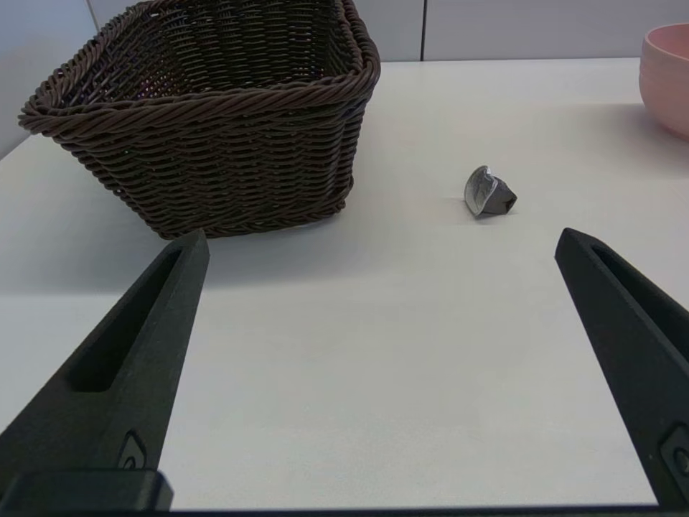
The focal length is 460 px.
Between the coffee capsule seen at x=489, y=194 and the dark wicker basket seen at x=209, y=122, which is at greater depth?
Answer:
the coffee capsule
Between pixel x=213, y=214 and pixel x=111, y=422, which is at greater depth?
Answer:
pixel x=213, y=214
Between pixel x=46, y=61 and pixel x=191, y=364, which is at greater depth?
Answer:
pixel x=46, y=61
Between pixel x=517, y=108 and pixel x=226, y=187, which is at greater depth?
Answer:
pixel x=517, y=108
Camera distance of pixel x=565, y=258 in inches? A rough figure will do.
Answer:
5 inches
